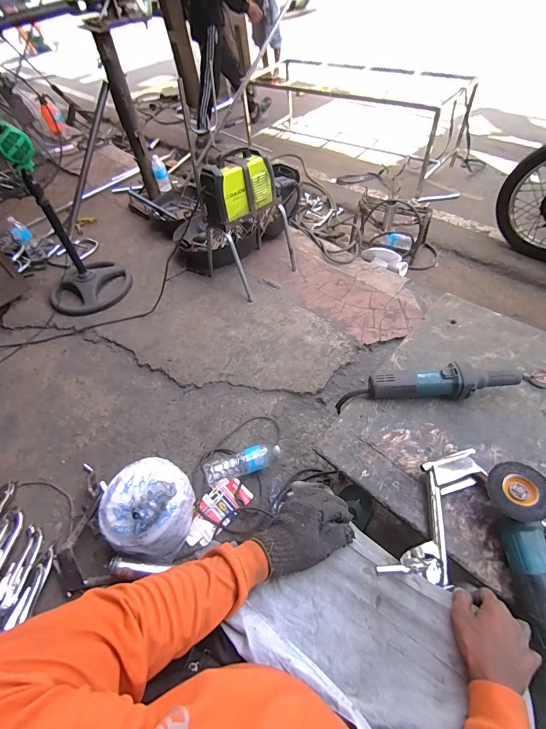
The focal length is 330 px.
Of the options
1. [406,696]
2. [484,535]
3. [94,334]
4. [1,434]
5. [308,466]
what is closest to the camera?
[406,696]

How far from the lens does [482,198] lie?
208.4cm

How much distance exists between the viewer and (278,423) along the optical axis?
48.80 inches

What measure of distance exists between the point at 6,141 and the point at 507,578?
5.909 feet

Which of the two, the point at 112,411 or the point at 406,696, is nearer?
the point at 406,696

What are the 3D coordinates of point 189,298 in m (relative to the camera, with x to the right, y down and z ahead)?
(-0.417, -0.327, 1.649)

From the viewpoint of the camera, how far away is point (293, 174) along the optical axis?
1.82 metres

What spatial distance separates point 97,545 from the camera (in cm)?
103.2

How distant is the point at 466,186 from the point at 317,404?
1924 mm

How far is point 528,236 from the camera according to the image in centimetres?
172.0

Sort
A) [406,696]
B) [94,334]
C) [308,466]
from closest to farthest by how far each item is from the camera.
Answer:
[406,696] < [308,466] < [94,334]

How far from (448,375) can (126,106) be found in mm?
2101

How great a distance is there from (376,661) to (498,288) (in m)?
1.82

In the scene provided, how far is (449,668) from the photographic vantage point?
44.1cm

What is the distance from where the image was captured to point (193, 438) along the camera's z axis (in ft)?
4.04

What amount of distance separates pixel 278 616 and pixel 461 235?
2.15 metres

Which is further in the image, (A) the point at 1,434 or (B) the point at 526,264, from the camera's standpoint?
(B) the point at 526,264

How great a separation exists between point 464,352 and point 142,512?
0.92 m

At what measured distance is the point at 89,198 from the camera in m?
2.39

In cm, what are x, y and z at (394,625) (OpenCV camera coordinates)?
(17.4, 37.4, 47.5)

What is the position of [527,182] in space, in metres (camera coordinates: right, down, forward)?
(1.226, -0.874, 1.599)

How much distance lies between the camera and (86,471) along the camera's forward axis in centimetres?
116.9

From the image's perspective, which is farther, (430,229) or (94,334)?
(430,229)
